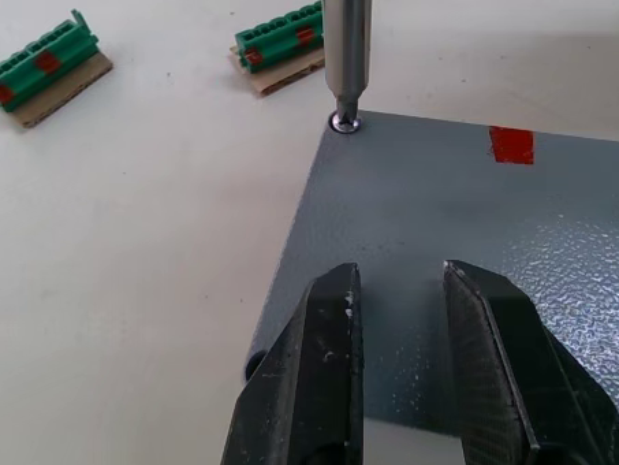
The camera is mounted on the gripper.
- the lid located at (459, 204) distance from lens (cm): 11.1
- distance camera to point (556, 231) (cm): 10.7
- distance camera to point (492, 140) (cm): 11.9
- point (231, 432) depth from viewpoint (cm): 6.4
